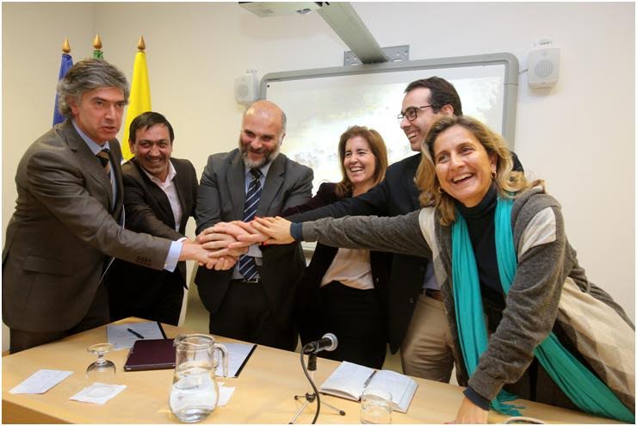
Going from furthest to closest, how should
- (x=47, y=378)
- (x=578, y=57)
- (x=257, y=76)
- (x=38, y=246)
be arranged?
(x=257, y=76) → (x=578, y=57) → (x=38, y=246) → (x=47, y=378)

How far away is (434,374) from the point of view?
72.4 inches

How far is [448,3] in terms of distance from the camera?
3070mm

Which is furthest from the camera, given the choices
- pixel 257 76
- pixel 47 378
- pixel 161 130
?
pixel 257 76

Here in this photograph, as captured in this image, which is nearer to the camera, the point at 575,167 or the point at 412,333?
the point at 412,333

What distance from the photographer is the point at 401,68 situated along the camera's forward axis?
10.4 feet

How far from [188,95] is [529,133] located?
295 cm

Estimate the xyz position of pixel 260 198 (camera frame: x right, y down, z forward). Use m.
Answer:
(-0.30, -0.08, 2.21)

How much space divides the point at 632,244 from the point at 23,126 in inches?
191

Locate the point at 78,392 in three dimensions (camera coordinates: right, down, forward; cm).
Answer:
(-74, 55, 132)

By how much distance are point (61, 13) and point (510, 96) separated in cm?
408

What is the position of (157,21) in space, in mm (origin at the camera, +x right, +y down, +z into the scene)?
(-1556, -1861, 4145)

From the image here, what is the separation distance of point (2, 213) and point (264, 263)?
3067 millimetres

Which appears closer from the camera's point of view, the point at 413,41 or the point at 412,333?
the point at 412,333

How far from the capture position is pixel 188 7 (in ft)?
13.1

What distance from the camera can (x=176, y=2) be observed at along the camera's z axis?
4.12 metres

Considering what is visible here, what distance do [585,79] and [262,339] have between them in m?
2.58

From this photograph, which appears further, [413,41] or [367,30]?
[413,41]

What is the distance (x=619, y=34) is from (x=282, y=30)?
243 cm

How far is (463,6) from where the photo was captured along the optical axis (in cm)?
305

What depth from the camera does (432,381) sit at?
1.51m

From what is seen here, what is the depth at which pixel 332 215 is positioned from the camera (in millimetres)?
2029

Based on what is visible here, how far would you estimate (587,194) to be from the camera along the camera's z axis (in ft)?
9.11
